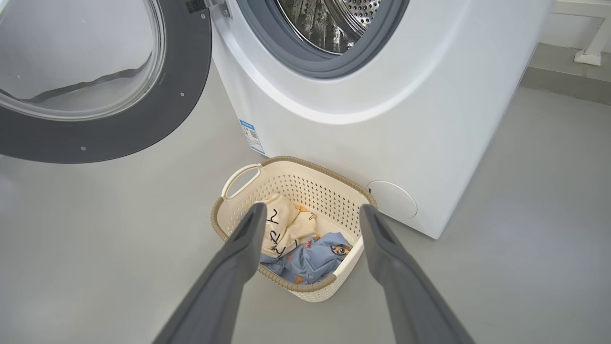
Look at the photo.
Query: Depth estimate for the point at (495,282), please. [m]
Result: 0.392 metres.
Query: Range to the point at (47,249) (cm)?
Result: 60.4 centimetres.
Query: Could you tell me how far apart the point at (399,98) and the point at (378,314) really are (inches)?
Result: 13.6 inches.
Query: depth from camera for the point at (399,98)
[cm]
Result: 31.0 centimetres.
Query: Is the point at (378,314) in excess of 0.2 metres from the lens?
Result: Yes.
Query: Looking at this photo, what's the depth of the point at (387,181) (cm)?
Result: 42.7 centimetres.
